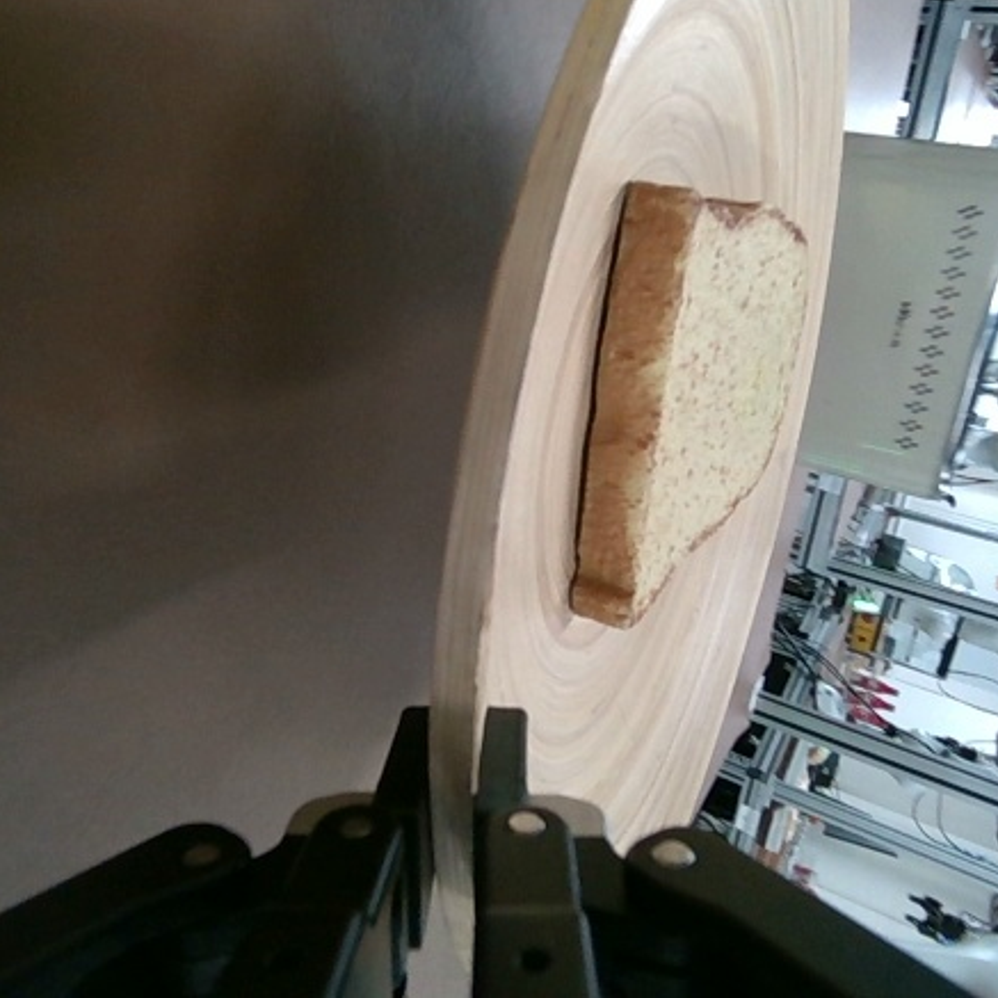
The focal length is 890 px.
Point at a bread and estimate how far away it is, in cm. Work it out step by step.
Position in the image: (704, 291)
Endpoints: (661, 589), (721, 203)
Size in pixels = √((721 - 661)² + (589 - 203)²) = 391 px
Physical size ≈ 9.6 cm
Distance = focal length · physical size / size in pixels = 890 · 9.6 / 391 = 21.9 cm
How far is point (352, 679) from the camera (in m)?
0.321
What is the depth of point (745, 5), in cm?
21.4
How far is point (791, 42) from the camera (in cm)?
24.3
